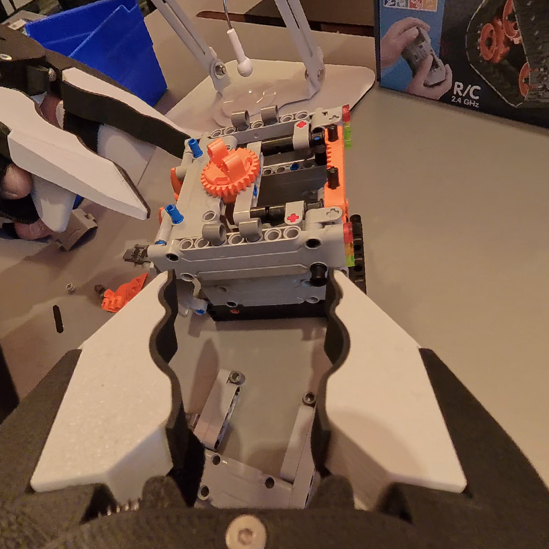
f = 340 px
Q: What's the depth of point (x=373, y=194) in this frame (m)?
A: 0.274 m.
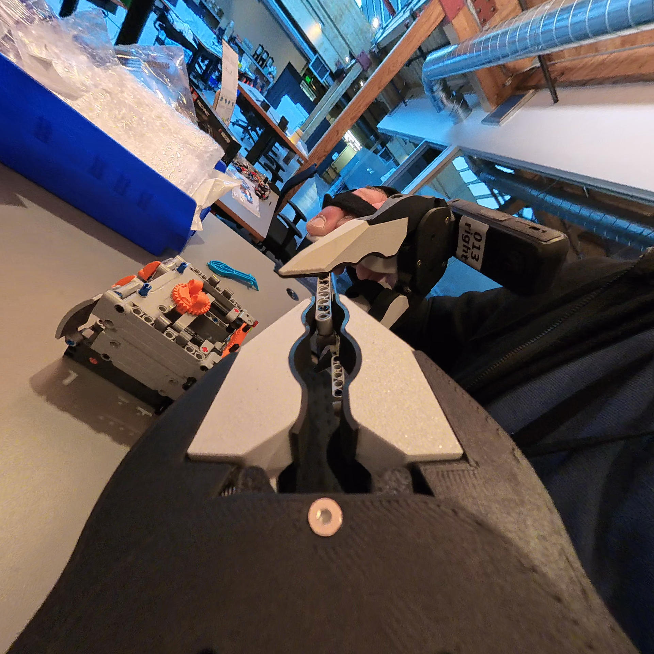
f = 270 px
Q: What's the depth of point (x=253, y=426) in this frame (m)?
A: 0.069 m.
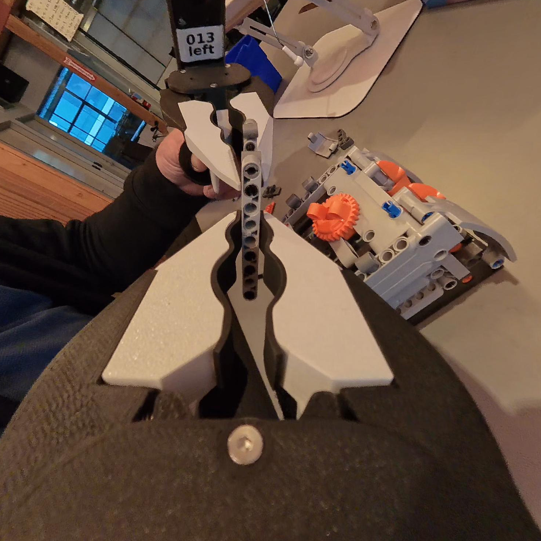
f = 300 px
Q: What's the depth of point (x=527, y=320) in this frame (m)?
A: 0.179 m.
